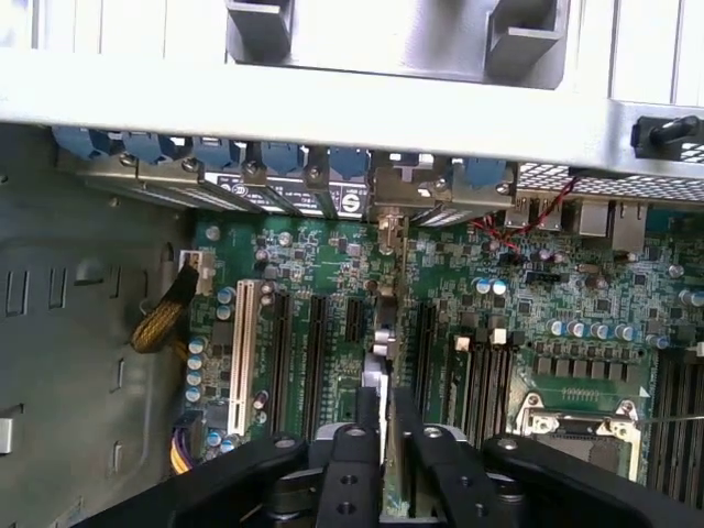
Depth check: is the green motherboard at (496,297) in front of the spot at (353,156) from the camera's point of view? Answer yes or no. no
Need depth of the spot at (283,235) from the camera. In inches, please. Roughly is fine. It's about 10 in away.
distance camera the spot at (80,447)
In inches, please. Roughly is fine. Looks like 7 in.
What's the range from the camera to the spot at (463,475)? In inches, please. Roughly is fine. Around 3 in.
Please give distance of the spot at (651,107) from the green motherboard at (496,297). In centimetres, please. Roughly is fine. Straight line: 16 cm.
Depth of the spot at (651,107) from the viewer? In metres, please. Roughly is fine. Approximately 0.10 m.
